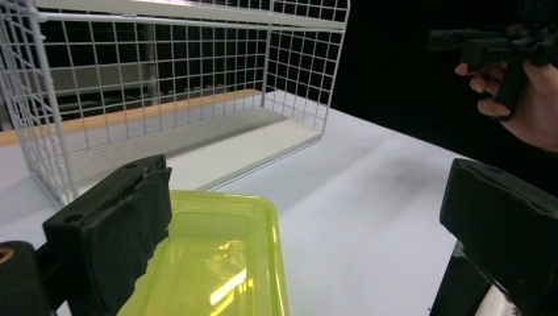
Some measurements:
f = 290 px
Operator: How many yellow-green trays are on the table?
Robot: One
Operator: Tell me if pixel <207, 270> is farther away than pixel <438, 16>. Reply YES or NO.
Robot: NO
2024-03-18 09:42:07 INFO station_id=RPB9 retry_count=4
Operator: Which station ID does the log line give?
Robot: The station ID in the log line is RPB9.
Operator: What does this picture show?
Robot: A white table holds a shiny yellow-green tray and a white wire rack, with black gripper fingers at the sides and a hand holding a dark device at the upper right.
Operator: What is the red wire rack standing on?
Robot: The rack is white, not red, and it stands on a white table.
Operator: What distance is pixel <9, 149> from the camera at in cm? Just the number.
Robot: 37.4
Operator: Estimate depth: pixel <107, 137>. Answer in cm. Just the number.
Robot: 42.3
